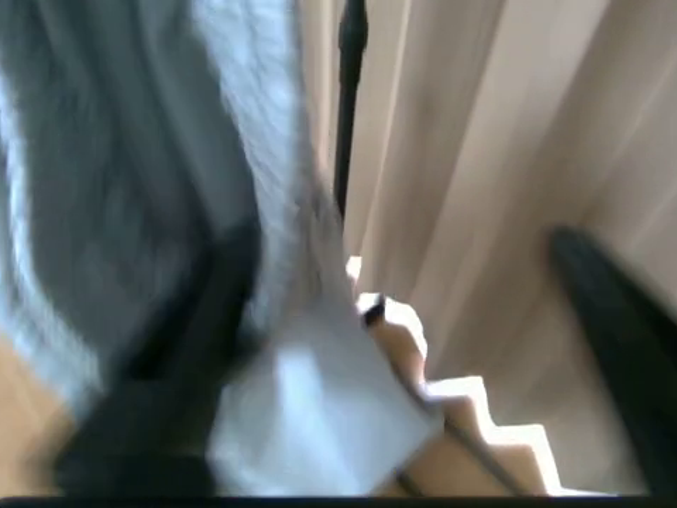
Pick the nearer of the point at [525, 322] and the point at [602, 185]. The point at [602, 185].
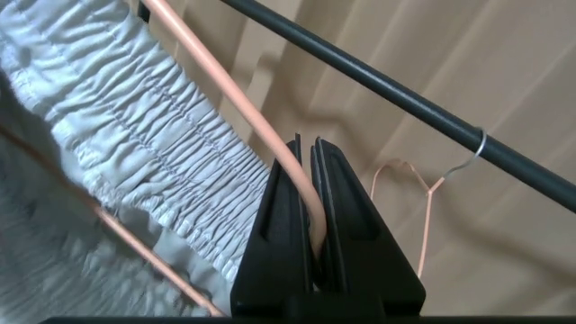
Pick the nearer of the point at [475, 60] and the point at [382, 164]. The point at [475, 60].
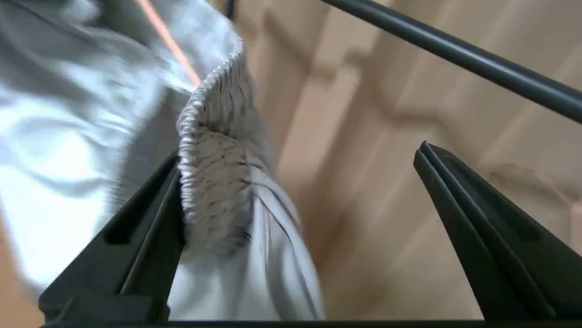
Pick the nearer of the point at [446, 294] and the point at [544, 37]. The point at [544, 37].
